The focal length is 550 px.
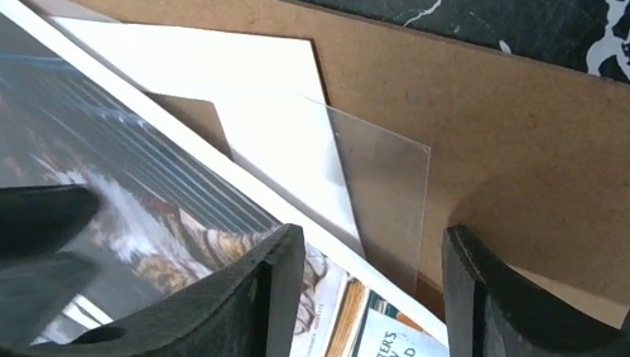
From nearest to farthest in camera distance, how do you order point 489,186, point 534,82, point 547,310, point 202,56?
point 547,310
point 534,82
point 489,186
point 202,56

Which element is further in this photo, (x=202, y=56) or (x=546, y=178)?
(x=202, y=56)

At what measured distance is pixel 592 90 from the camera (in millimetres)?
100

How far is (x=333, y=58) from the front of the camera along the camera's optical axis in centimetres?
13.9

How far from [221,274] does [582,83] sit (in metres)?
0.079

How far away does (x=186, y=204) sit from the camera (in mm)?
239

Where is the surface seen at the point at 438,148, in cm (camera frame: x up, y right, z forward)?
(0.8, 3.1, 13.3)

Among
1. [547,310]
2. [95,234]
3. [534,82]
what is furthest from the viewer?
[95,234]

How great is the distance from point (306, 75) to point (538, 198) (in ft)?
0.222

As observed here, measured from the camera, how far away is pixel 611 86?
0.318 feet

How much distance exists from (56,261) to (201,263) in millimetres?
81

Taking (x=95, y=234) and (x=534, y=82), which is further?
(x=95, y=234)

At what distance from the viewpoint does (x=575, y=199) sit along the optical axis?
0.116 metres

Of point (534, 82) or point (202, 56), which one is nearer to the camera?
point (534, 82)

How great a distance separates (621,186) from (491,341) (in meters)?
0.054

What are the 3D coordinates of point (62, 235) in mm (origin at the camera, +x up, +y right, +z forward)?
(-23, -101, 239)

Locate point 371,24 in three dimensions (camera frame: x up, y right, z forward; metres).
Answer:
(0.035, 0.013, 0.125)

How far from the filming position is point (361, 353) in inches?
8.57

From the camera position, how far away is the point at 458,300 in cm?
11.0

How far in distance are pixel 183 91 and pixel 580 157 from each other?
0.424 ft

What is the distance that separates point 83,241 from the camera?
1.170 ft

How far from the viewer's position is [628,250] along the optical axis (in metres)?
0.114

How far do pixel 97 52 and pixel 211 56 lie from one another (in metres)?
0.063
